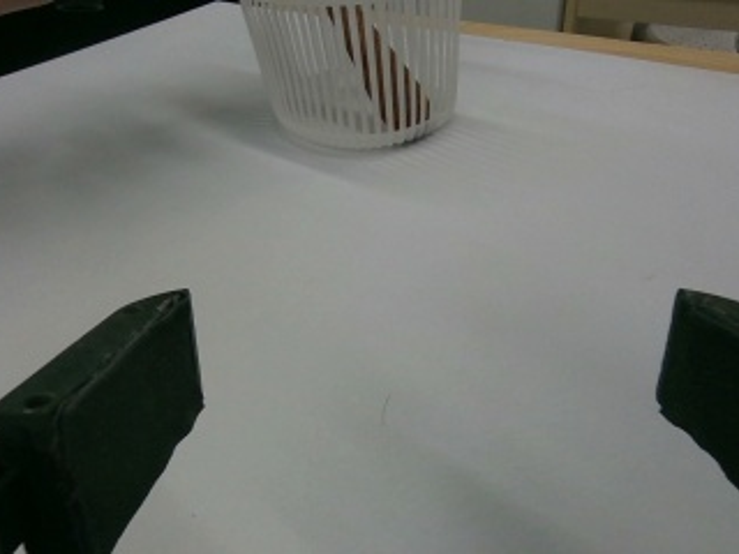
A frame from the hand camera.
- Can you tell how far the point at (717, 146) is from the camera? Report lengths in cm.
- Around 26.4 cm.
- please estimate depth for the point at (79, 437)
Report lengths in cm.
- Around 6.4 cm.
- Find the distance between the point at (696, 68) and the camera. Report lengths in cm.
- Around 34.2 cm.
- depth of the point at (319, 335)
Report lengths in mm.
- Around 198 mm.
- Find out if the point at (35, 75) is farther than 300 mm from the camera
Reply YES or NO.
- YES.
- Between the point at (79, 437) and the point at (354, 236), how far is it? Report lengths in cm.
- Around 18.5 cm.
